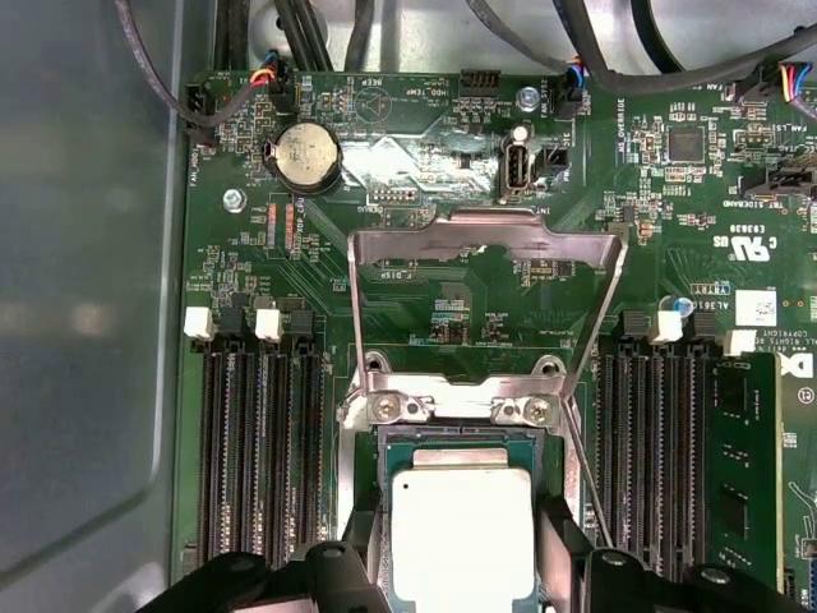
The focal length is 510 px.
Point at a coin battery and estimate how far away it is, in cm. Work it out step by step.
Position in the image: (303, 155)
Edge pixels: (281, 131), (333, 183)
Apparent size = sqrt((333 - 281)**2 + (183 - 131)**2) = 74 px
True size ~ 2.3 cm
Distance = focal length * true size / apparent size = 510 * 2.3 / 74 = 15.9 cm
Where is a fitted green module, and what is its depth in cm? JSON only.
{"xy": [741, 473], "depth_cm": 13.8}
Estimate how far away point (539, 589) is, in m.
0.149
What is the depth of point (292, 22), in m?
0.175
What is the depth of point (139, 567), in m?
0.144
